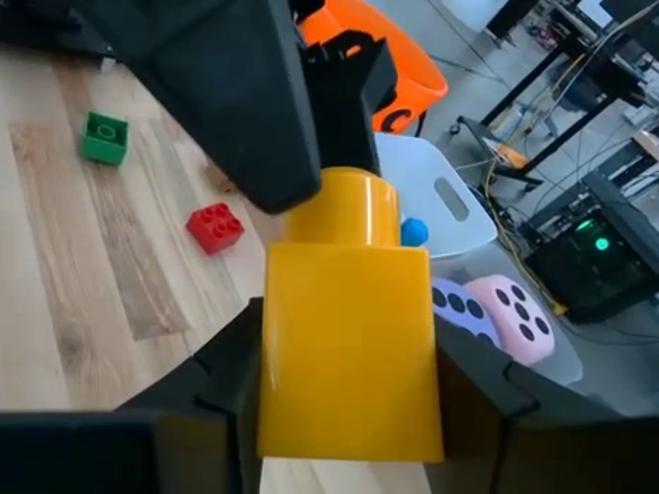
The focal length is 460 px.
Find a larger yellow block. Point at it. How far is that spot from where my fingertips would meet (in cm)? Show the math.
Where the fingertips would meet: pixel (339, 320), depth ≈ 10.9 cm
Larger yellow block: pixel (347, 390), depth ≈ 7.9 cm
Ahead = object depth − fingertip depth = 7.9 − 10.9 = -3.0 cm
Right of the fingertips ≈ -0.1 cm
Down from the fingertips ≈ 0.7 cm
Straight-line distance = √(ahead² + right² + down²) = √((-3.0)² + (-0.1)² + 0.7²) = 3.1 cm
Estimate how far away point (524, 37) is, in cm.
510.6
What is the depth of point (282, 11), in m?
0.078
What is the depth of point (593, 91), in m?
3.025
